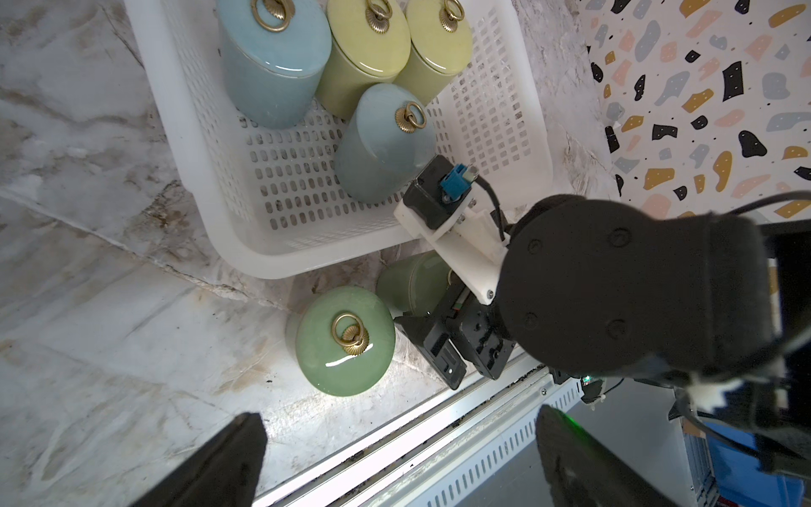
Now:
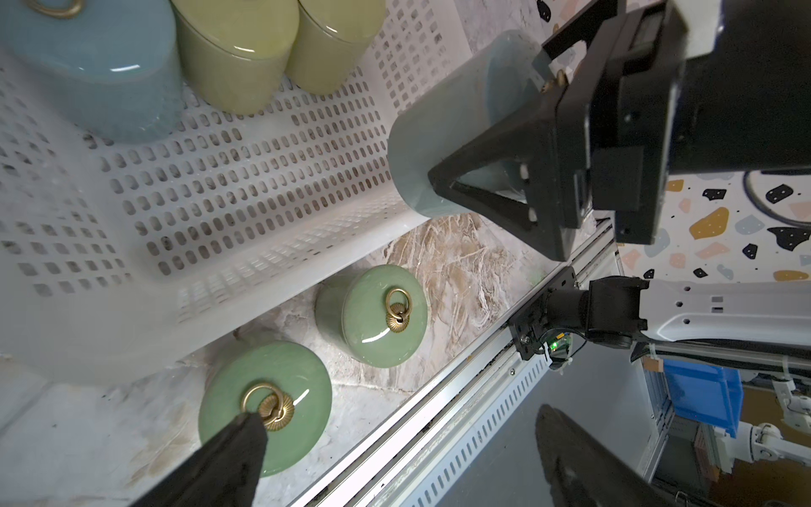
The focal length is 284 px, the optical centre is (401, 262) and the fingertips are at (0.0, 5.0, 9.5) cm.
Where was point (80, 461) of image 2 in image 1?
[188, 362]
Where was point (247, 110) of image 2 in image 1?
[350, 116]
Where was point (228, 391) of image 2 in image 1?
[322, 314]
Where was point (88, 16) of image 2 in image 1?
[285, 34]
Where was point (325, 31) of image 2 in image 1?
[425, 62]
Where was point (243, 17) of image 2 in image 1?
[372, 46]
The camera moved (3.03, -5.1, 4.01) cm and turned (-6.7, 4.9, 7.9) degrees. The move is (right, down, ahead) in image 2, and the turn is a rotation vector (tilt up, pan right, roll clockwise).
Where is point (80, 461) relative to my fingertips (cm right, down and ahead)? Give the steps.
In image 1: (188, 362)
Lens distortion: small
Without the rotation = (188, 362) rotated by (6.7, -4.9, -7.9) degrees = (172, 362)
Disparity in y = 362 − 461 = -99 px
Pixels from centre = 362 − 262 = 100 px
Depth = (focal length × move down − pixels from centre × move ahead) / disparity = (284 × (-5.1) − 100 × 4.01) / (-99) = (-1448.4 − 401) / (-99) = -1849.4 / (-99) = 18.7 cm
Right of the camera ≈ -21.2 cm
Down from the camera ≈ 12.3 cm
Offset = (right, down, depth) − fingertips = (-21.2, 12.3, 18.7) − (0.0, 5.0, 9.5) = (-21.2, 7.3, 9.2) cm
Between the fingers? no
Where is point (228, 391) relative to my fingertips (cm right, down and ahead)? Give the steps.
In image 1: (322, 314)
Lens distortion: small
Without the rotation = (322, 314) rotated by (6.7, -4.9, -7.9) degrees = (303, 293)
Disparity in y = 293 − 391 = -98 px
Pixels from centre = 293 − 262 = 31 px
Depth = (focal length × move down − pixels from centre × move ahead) / disparity = (284 × (-5.1) − 31 × 4.01) / (-98) = (-1448.4 − 124.31) / (-98) = -1572.71 / (-98) = 16.0 cm
Right of the camera ≈ -9.8 cm
Down from the camera ≈ 6.8 cm
Offset = (right, down, depth) − fingertips = (-9.8, 6.8, 16.0) − (0.0, 5.0, 9.5) = (-9.8, 1.8, 6.5) cm
Between the fingers? no
